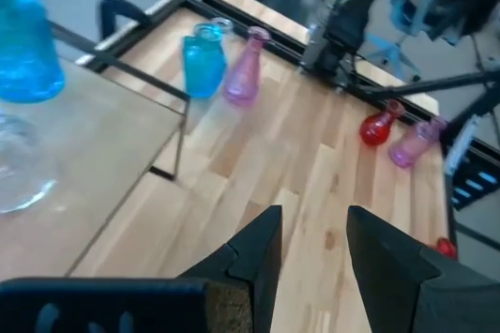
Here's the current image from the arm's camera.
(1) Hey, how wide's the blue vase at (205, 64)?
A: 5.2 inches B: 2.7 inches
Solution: B
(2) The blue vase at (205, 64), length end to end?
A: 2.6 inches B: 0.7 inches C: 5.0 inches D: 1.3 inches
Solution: C
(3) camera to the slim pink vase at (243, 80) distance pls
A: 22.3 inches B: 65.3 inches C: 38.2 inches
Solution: A
